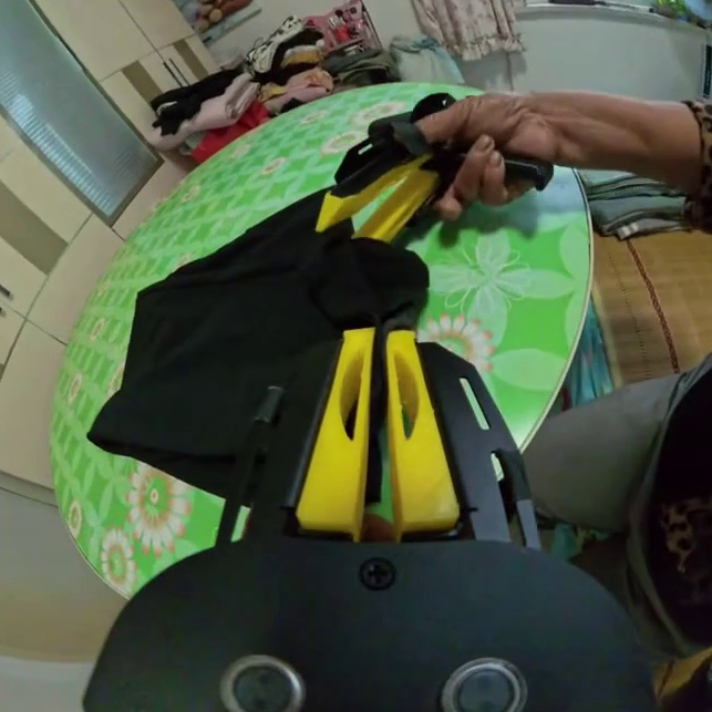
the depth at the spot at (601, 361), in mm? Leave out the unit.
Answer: 544
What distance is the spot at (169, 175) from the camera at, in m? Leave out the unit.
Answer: 1.36
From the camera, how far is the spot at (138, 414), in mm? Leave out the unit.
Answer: 335
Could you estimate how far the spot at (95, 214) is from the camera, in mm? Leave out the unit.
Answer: 1020
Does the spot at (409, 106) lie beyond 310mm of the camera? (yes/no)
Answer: yes
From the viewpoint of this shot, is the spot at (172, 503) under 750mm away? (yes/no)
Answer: yes
